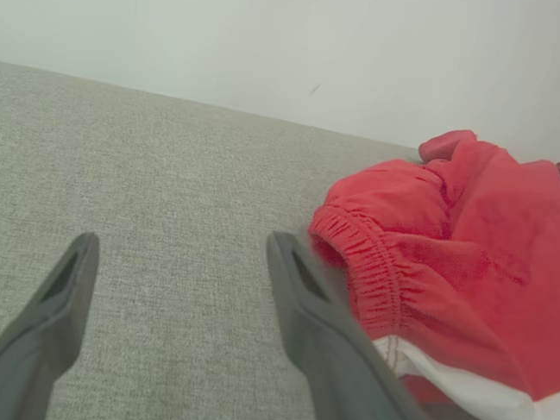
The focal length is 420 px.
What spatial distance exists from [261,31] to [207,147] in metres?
0.33

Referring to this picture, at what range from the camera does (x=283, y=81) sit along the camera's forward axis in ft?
2.13

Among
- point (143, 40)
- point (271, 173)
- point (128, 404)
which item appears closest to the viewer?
point (128, 404)

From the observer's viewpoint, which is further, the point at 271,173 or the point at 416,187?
the point at 271,173

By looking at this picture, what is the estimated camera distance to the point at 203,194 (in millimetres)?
276

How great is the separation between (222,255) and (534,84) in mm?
703

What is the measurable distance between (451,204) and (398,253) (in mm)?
82

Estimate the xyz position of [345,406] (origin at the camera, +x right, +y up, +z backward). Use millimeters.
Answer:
(10, -32, -69)

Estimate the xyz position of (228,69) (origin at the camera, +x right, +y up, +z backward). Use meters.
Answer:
(-0.075, 0.204, -0.616)

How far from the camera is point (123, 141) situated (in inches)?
11.78

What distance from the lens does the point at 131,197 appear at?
0.808 ft

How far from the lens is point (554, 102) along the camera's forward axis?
781 millimetres

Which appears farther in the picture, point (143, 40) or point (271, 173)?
point (143, 40)

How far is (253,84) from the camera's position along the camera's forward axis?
638 millimetres

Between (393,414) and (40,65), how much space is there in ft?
2.07

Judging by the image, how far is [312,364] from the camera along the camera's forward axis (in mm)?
82

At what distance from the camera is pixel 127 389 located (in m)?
0.16

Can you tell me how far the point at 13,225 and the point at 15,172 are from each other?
48 millimetres

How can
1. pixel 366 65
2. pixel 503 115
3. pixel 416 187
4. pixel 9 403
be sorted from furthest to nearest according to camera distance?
pixel 503 115, pixel 366 65, pixel 416 187, pixel 9 403

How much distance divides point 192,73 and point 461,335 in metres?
0.52

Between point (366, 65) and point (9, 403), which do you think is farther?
point (366, 65)

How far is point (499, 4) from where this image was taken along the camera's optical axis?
669 mm

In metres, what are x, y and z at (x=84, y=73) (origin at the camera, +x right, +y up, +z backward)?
(-0.274, 0.198, -0.559)
